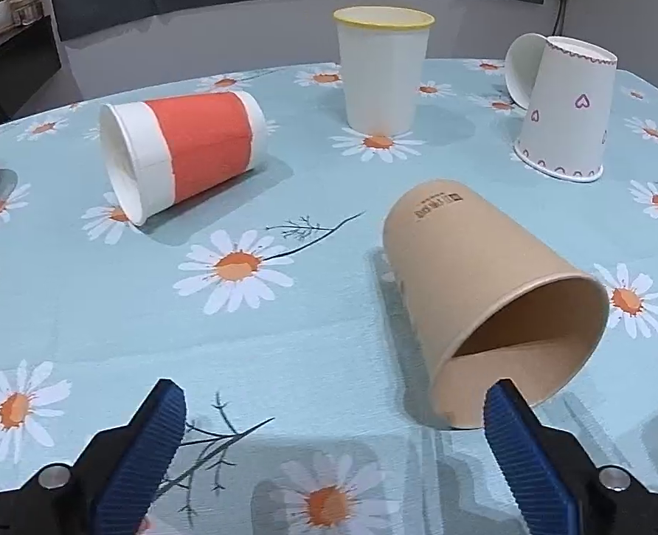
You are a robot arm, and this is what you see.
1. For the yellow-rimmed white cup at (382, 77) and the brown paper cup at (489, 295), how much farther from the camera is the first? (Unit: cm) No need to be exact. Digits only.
18
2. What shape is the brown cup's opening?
Round.
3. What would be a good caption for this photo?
Paper cups on a daisy tablecloth
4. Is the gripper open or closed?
It's open.
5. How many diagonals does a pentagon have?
A pentagon has five diagonals.
